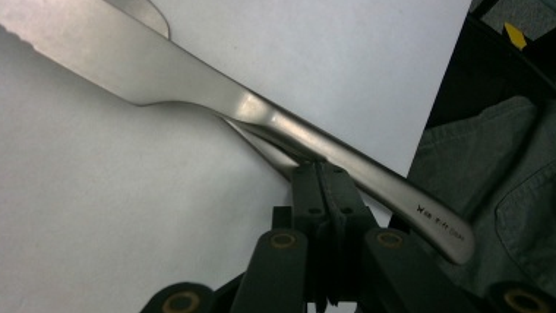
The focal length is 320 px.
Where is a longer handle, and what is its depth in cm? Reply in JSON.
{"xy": [433, 221], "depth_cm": 10.0}
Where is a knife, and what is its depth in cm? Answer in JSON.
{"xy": [75, 28], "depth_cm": 8.8}
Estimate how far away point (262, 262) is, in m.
0.06
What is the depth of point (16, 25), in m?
0.08
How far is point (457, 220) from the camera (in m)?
0.10
